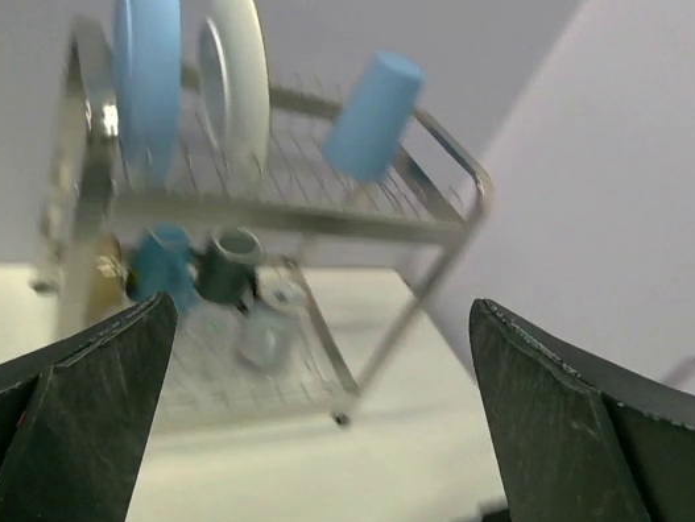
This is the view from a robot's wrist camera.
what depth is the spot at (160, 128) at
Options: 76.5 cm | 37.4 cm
37.4 cm

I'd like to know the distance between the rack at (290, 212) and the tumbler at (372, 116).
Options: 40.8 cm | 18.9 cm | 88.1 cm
18.9 cm

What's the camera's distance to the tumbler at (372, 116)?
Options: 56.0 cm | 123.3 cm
56.0 cm

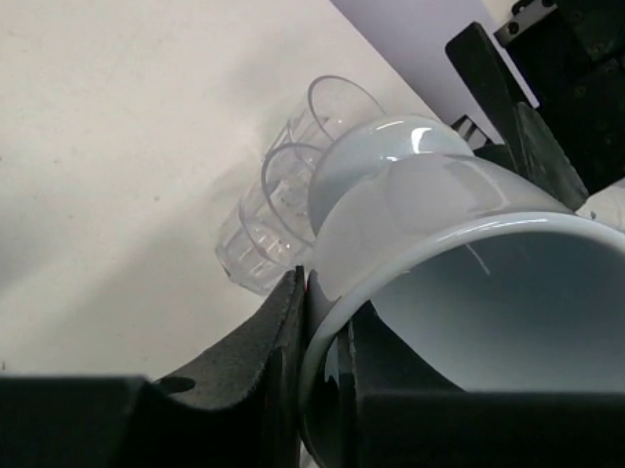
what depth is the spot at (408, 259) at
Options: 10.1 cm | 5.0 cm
10.1 cm

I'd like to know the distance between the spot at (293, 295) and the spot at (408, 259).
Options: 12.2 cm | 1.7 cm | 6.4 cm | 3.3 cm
3.3 cm

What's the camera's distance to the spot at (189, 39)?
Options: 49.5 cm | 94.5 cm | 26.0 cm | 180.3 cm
49.5 cm

